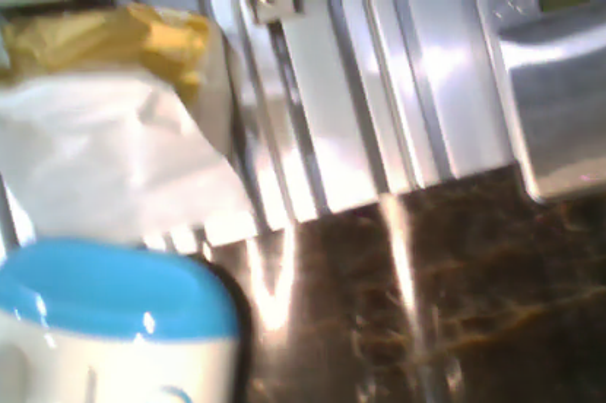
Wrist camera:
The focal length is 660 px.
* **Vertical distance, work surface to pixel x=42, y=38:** 28 mm
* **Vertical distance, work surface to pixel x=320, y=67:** 0 mm
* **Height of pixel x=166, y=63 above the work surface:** 27 mm
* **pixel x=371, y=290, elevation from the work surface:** 0 mm
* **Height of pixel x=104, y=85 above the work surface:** 64 mm
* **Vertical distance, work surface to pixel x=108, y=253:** 19 mm
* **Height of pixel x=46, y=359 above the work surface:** 32 mm
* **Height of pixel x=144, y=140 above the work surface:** 49 mm
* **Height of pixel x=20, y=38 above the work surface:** 25 mm
